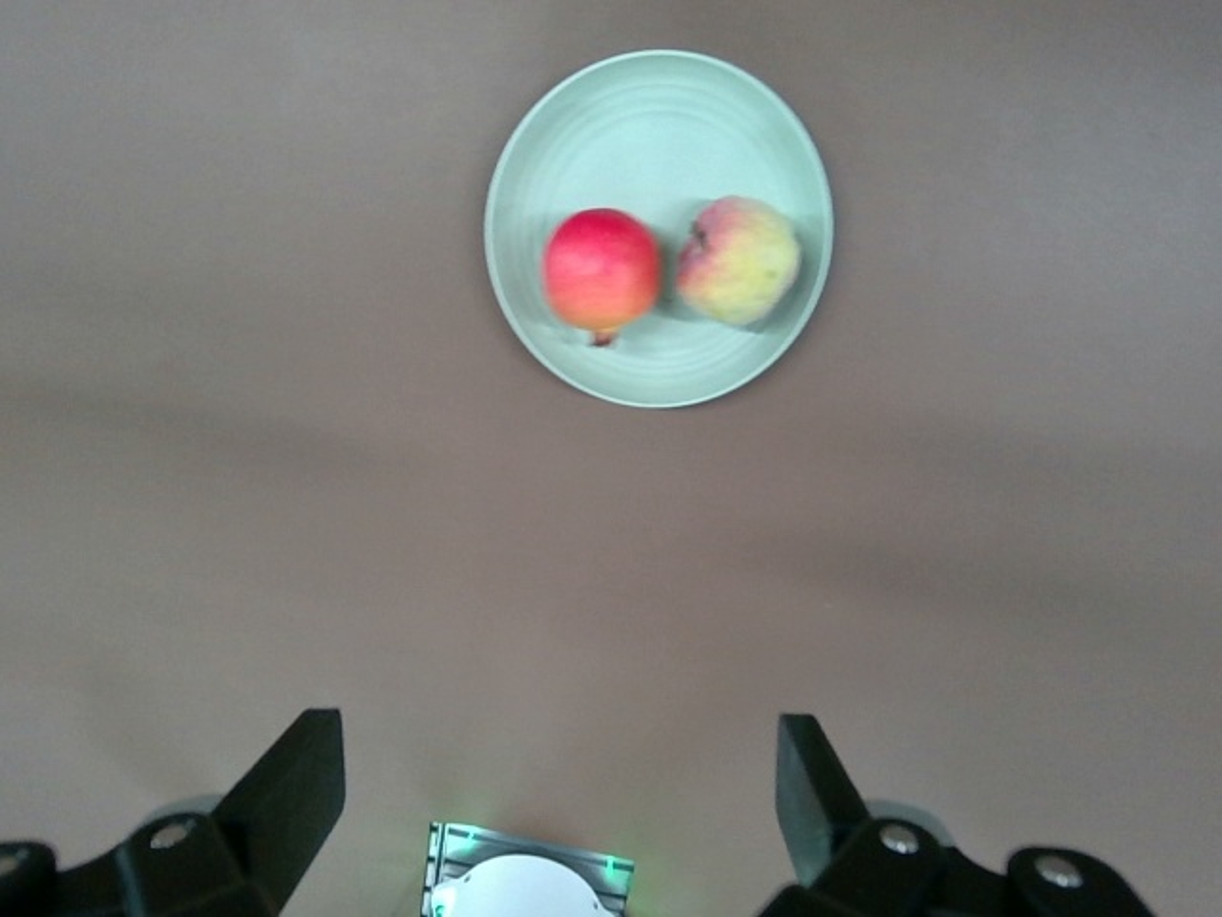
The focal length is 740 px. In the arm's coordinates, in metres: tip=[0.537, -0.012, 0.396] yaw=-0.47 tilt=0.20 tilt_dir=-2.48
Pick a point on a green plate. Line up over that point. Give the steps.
Green plate: pixel (659, 132)
Where the gripper would land: (641, 386)
Error right in the image ~ 0.012 m
Error up in the image ~ 0.168 m
Image right, in the arm's axes = (cos(yaw), sin(yaw)) = (cos(-0.47), sin(-0.47)) = (0.892, -0.453)
Image up, in the arm's axes = (-sin(yaw), cos(yaw)) = (0.453, 0.892)
Move = error right * image right + error up * image up = 0.012 * (0.892, -0.453) + 0.168 * (0.453, 0.892) = (0.087, 0.144) m
New position = tip + move = (0.537, -0.012) + (0.087, 0.144) = (0.624, 0.132) m
Distance to move = sqrt(0.087**2 + 0.144**2) = 0.168 m
Lined up already (within 0.02 m)? 0.168 >= 0.02, so no
